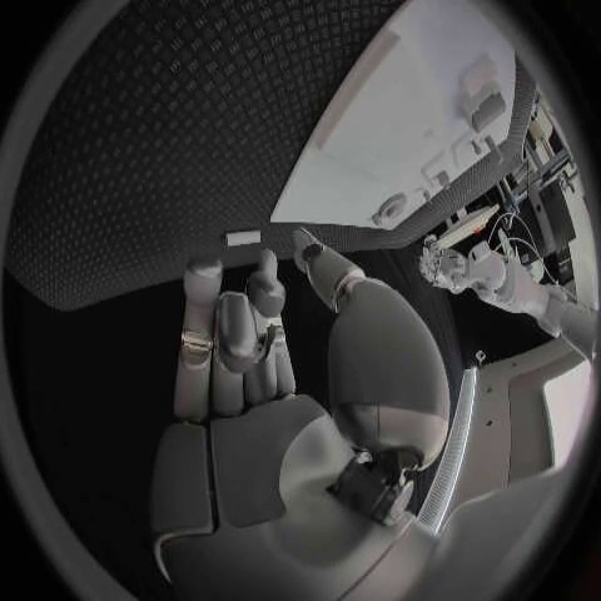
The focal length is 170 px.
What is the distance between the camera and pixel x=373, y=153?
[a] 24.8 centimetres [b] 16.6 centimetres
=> b
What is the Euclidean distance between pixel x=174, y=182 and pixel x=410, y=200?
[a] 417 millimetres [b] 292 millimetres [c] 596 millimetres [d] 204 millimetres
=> a
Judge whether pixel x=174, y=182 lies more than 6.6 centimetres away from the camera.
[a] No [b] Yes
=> b
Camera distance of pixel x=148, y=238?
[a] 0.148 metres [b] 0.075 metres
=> a
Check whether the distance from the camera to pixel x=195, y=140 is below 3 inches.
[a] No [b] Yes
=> a
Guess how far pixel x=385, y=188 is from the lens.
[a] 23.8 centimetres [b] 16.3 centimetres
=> a
